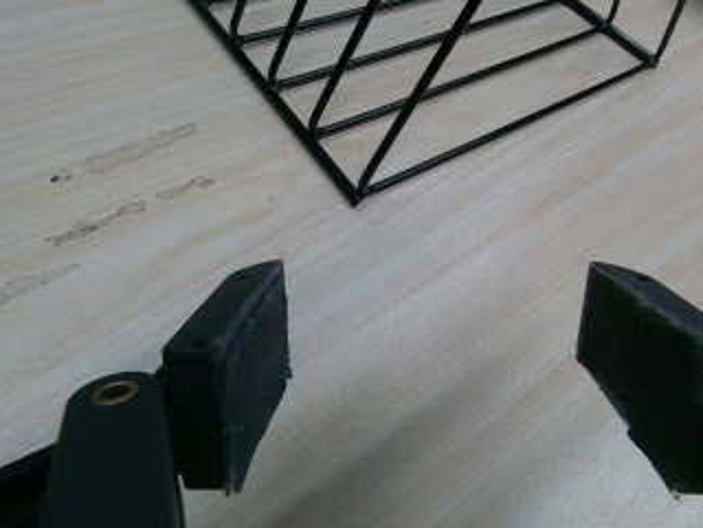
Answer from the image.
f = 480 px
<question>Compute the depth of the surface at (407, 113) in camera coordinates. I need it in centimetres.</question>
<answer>16.2cm</answer>
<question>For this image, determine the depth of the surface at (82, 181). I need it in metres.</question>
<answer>0.166m</answer>
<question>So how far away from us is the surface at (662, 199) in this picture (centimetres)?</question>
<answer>18.9cm</answer>
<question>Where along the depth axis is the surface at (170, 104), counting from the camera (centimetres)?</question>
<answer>18.9cm</answer>
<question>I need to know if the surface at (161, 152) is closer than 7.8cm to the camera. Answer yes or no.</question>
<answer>No</answer>
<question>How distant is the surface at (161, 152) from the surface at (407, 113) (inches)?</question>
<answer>3.5in</answer>
